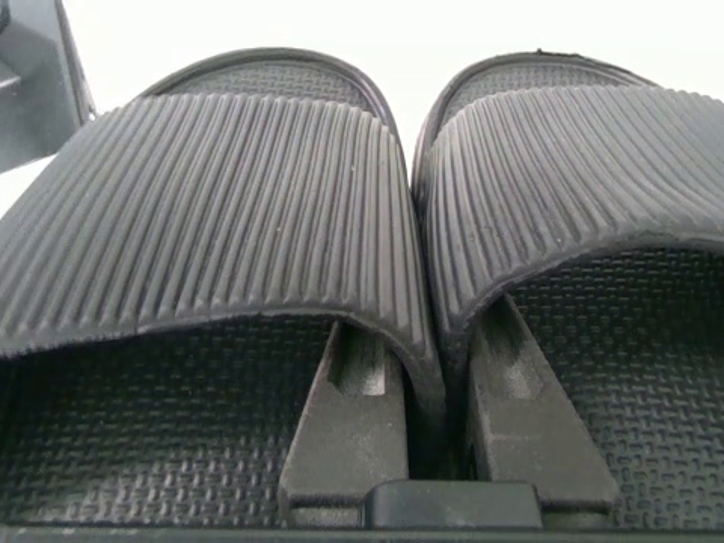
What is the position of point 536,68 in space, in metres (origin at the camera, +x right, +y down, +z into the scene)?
(0.052, -0.061, 0.144)

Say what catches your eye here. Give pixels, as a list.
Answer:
- black slippers [403,211]

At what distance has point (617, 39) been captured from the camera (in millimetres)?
379

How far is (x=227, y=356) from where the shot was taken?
3.94 inches

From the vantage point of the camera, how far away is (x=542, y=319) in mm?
106

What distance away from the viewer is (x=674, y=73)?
34.0 cm

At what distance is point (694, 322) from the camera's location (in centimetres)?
10.3

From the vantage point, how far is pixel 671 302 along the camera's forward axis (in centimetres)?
10.6

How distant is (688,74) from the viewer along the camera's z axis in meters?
0.33

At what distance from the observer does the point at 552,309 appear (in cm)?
10.7
